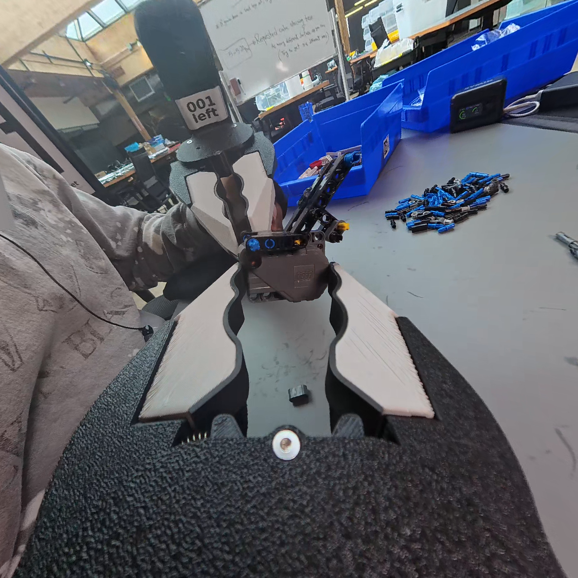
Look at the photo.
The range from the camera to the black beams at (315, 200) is 13 centimeters.
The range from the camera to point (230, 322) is 9 centimeters.
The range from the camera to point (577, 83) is 35 centimeters.
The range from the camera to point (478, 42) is 47 centimeters.
